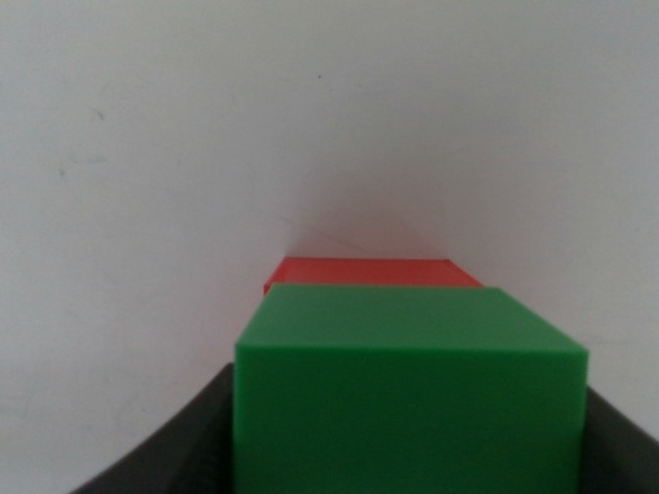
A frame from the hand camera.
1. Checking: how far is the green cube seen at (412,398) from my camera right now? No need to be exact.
about 10 cm
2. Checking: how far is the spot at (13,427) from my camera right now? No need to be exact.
about 19 cm
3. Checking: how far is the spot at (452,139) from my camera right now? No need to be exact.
about 18 cm
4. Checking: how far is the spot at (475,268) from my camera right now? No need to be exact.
about 18 cm
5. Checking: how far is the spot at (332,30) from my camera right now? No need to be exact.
about 17 cm
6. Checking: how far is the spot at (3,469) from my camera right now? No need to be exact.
about 19 cm
